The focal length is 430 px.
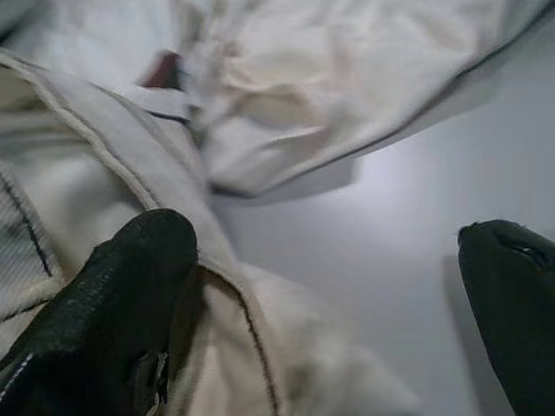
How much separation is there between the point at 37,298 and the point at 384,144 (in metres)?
0.117

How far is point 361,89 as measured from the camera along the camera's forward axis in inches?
6.35

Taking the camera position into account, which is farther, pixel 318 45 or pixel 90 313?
pixel 318 45

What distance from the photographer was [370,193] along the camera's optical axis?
0.146 m

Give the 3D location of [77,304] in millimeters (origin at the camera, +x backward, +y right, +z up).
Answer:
(-65, -30, -14)

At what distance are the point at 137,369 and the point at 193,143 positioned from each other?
0.128 m

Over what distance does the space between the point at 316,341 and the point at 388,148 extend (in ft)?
0.272

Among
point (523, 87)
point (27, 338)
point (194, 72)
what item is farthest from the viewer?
point (194, 72)

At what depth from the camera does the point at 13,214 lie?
0.106 meters

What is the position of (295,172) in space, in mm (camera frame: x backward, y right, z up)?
(-157, 7, 13)

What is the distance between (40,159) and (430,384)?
0.377ft

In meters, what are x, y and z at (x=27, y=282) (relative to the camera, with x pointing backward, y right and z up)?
(-0.099, -0.057, -0.017)

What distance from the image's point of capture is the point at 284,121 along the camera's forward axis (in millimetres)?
172

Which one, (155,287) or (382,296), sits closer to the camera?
(155,287)

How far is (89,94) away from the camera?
0.421ft

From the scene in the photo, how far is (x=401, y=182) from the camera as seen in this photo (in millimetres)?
143

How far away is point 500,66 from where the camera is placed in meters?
0.152

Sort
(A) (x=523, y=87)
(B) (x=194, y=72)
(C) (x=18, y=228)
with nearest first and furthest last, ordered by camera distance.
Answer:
(C) (x=18, y=228)
(A) (x=523, y=87)
(B) (x=194, y=72)

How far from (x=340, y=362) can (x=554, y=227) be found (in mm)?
69

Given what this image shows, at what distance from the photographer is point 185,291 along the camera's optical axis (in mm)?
94

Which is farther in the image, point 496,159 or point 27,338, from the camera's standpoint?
point 496,159

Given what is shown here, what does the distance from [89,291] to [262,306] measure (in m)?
0.045

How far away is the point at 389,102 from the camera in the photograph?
15.3 centimetres
